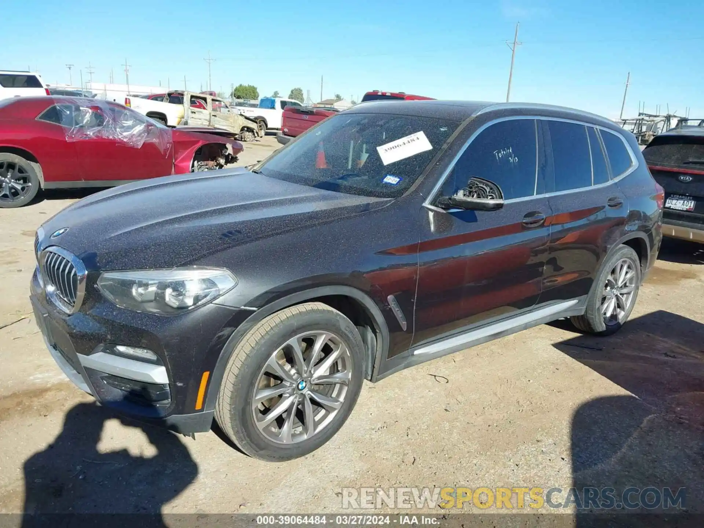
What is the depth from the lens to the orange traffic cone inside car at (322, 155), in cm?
366.4
